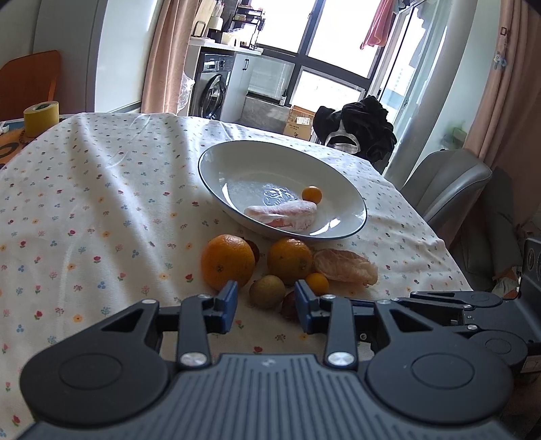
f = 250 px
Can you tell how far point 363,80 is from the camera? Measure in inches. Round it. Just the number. 89
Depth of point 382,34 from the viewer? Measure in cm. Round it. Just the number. 140
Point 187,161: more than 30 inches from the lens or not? No.
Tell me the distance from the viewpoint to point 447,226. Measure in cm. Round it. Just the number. 107
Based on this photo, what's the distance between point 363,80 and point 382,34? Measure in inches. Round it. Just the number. 35
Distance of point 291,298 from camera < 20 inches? Yes.
